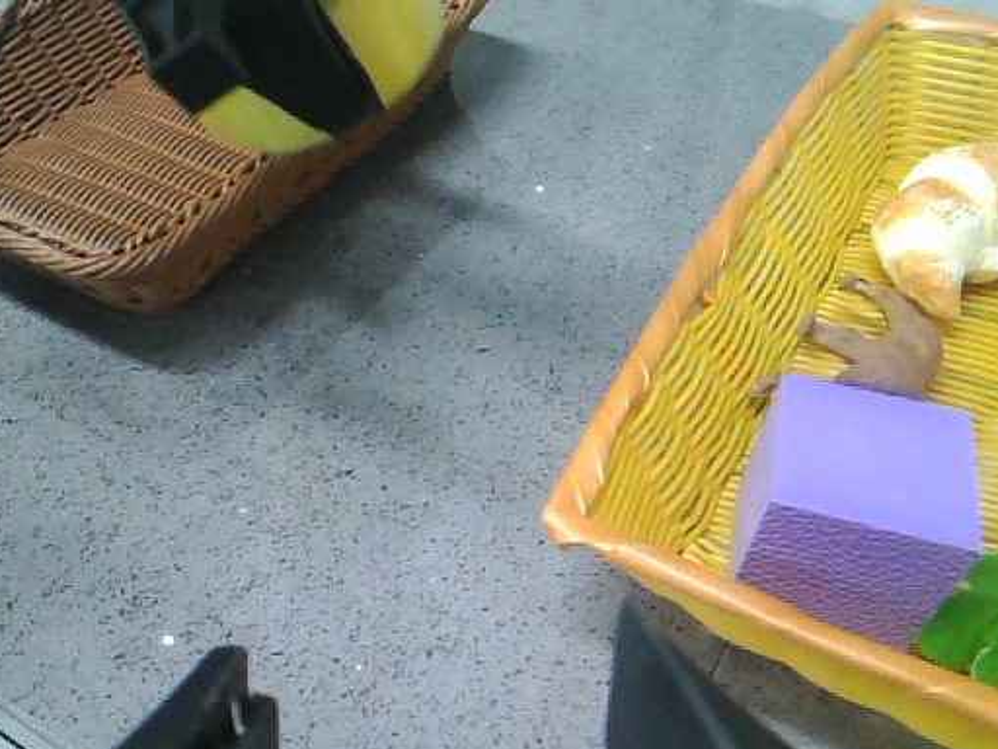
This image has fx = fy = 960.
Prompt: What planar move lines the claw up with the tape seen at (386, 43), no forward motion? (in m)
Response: 0.015 m left, 0.084 m up

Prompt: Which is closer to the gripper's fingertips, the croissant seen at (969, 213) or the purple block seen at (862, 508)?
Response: the purple block

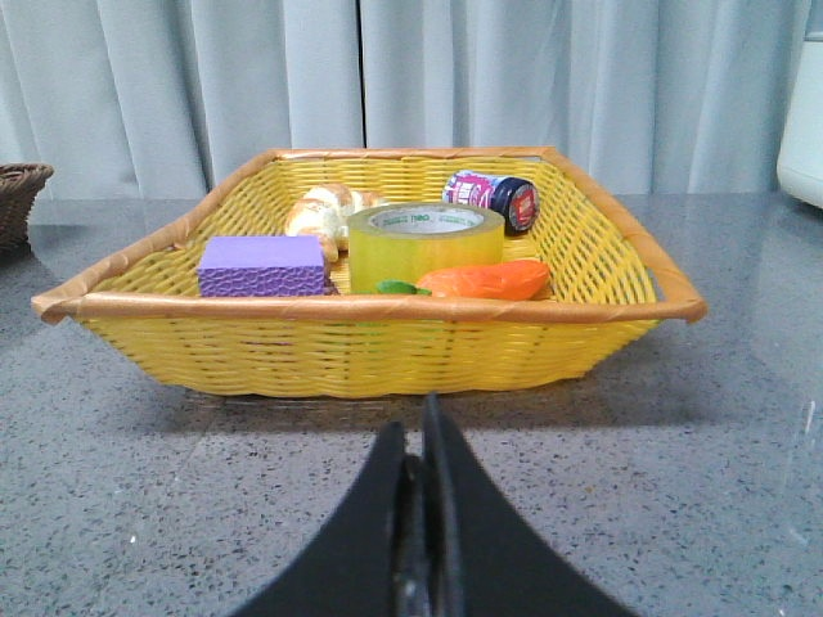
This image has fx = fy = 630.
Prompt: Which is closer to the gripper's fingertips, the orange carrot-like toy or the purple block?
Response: the purple block

